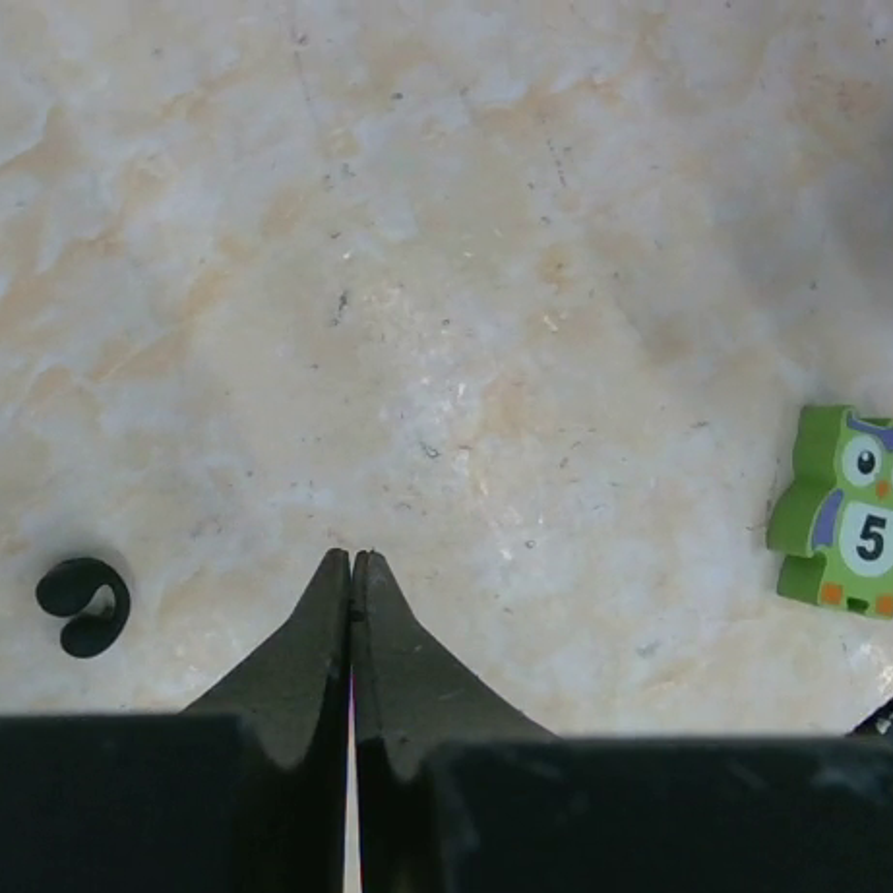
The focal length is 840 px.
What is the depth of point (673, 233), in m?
0.28
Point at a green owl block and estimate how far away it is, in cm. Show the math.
Position in the image: (845, 522)
Endpoints: (831, 607), (878, 419)
Apparent size = √((878 - 831)² + (607 - 419)²) = 194 px
Actual size ≈ 6.7 cm
Distance = focal length × actual size / apparent size = 840 × 6.7 / 194 = 29.0 cm
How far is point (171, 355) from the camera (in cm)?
23.8
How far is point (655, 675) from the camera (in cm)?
28.9
